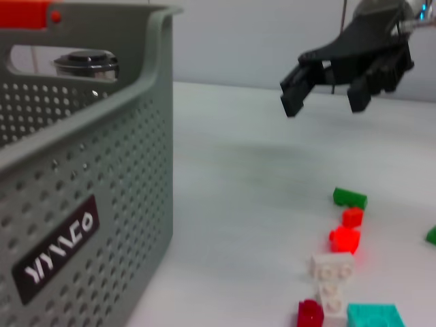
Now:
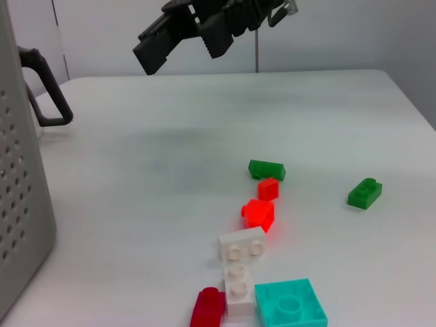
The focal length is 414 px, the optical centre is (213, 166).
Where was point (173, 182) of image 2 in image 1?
[262, 198]
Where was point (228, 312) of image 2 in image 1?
[324, 322]
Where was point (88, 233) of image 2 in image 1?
[195, 234]
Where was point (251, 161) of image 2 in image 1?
[336, 188]
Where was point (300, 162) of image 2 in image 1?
[380, 193]
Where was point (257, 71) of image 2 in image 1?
[332, 93]
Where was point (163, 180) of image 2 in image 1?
[253, 194]
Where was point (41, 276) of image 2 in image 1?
[162, 267]
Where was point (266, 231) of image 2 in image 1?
[353, 256]
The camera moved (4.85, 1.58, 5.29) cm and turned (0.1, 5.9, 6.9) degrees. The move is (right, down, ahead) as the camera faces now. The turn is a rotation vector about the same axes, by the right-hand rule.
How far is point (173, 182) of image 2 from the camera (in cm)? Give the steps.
Match in image 1: (262, 198)
Lens distortion: small
With the camera's turn undone = (262, 198) rotated by (-0.1, -5.9, -6.9) degrees = (223, 195)
Disparity in x = 223 - 173 = 50 px
Pixels from centre = 223 - 213 = 10 px
Depth = (focal length · move right - pixels from centre · move ahead) / disparity = (414 · 4.85 - 10 · 5.29) / 50 = (2007.9 - 52.9) / 50 = 1955 / 50 = 39.1 cm
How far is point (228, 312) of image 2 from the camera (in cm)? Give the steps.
Match in image 1: (324, 322)
Lens distortion: small
With the camera's turn undone = (324, 322) rotated by (-0.1, -5.9, -6.9) degrees = (297, 307)
Disparity in x = 297 - 228 = 69 px
Pixels from centre = 297 - 213 = 84 px
Depth = (focal length · move right - pixels from centre · move ahead) / disparity = (414 · 4.85 - 84 · 5.29) / 69 = (2007.9 - 444.36) / 69 = 1563.54 / 69 = 22.7 cm
